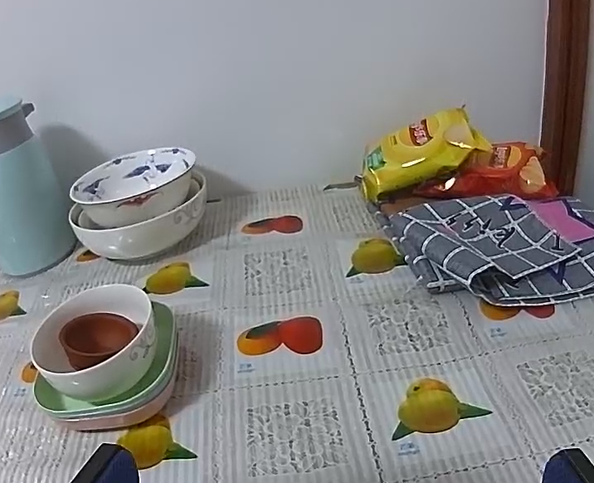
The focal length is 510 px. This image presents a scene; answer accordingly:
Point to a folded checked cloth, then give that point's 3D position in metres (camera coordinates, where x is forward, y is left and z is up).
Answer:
(523, 246), at (0.543, -0.256, -0.001)

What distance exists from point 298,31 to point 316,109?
0.125 meters

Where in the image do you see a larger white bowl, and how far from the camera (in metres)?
[137,229], 0.599 metres

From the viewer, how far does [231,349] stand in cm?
48.4

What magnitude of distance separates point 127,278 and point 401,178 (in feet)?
1.245

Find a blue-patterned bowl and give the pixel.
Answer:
(134, 185)

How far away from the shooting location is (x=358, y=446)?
0.370 m

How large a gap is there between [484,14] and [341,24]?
0.231m

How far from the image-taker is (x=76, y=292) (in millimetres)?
606

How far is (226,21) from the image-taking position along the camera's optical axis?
68.9 cm

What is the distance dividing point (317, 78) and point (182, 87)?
200 mm

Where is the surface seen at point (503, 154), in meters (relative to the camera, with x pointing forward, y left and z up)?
(0.681, -0.290, 0.130)

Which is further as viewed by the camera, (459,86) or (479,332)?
(459,86)

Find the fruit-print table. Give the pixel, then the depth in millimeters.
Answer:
[415, 374], 432 millimeters

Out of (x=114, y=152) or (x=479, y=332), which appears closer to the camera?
(x=479, y=332)

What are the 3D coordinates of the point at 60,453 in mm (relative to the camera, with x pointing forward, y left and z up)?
(389, 213, -178)

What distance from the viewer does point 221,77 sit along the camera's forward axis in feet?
2.385

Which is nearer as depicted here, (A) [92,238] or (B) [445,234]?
(B) [445,234]

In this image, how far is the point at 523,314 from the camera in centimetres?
48.1

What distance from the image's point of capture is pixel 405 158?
0.676 meters

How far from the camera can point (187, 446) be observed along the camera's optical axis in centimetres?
38.8

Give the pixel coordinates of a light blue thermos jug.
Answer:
(17,187)
